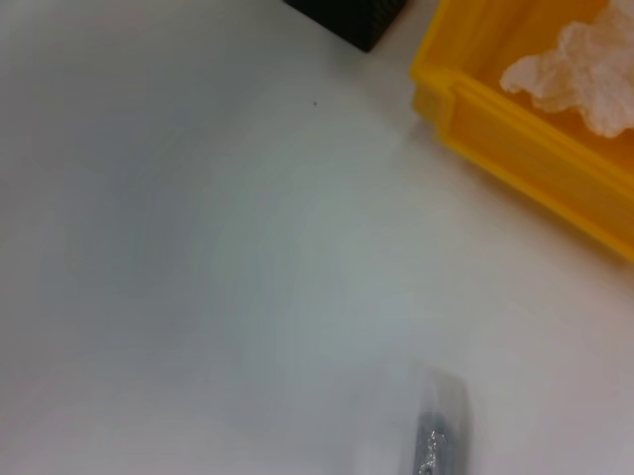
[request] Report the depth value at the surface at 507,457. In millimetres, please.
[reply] Depth: 221 mm.
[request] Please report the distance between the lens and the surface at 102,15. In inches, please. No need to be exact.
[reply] The camera is 11 in from the surface at 102,15.
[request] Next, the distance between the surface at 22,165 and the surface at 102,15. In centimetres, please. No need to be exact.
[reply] Looks like 8 cm.
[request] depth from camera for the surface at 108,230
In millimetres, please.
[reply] Estimated at 244 mm.
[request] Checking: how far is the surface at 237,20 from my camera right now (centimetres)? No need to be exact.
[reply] Maybe 27 cm.
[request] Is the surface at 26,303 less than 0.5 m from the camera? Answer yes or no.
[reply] Yes
